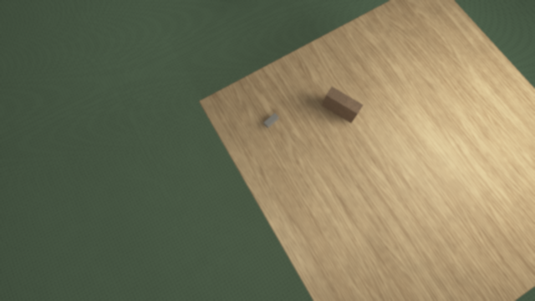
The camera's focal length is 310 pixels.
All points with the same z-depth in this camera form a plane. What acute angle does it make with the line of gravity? around 74°
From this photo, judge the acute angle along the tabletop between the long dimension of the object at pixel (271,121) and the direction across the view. around 42°
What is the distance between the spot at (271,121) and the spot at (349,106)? around 26.5 centimetres
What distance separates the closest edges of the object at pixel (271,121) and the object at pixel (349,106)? around 16.1 centimetres
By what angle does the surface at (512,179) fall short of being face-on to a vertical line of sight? around 0°
